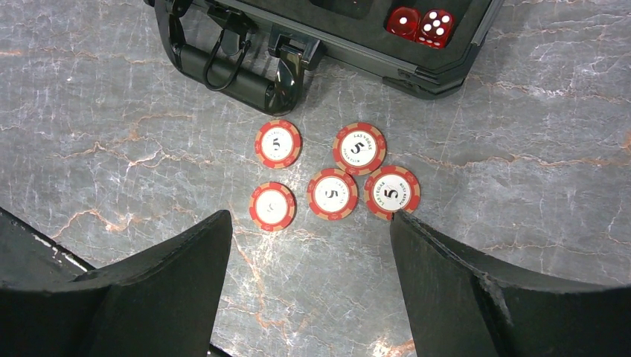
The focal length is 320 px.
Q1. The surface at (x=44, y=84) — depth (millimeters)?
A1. 341 mm

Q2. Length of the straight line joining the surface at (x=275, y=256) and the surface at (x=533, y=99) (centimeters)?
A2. 21.7 cm

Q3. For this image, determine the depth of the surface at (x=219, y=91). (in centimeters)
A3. 26.6 cm

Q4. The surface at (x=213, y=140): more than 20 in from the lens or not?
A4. Nope

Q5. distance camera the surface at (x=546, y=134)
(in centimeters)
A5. 21.0 cm

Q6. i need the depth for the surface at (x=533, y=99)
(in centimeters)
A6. 21.3 cm

